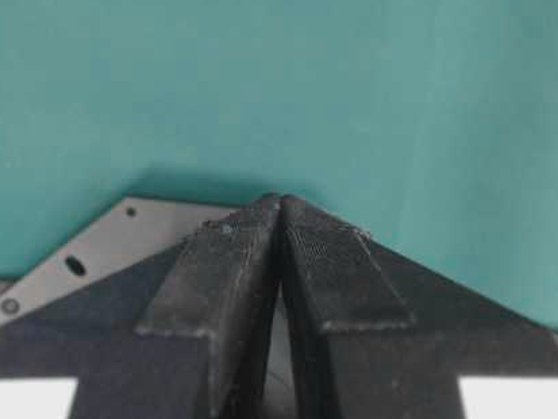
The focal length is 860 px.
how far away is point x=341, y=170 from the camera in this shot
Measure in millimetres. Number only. 448
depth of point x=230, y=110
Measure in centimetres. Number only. 43.6
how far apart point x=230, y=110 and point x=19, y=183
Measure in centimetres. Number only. 11.5
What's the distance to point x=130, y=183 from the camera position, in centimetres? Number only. 44.3
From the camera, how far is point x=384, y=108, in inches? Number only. 17.3
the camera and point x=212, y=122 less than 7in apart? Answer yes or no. no
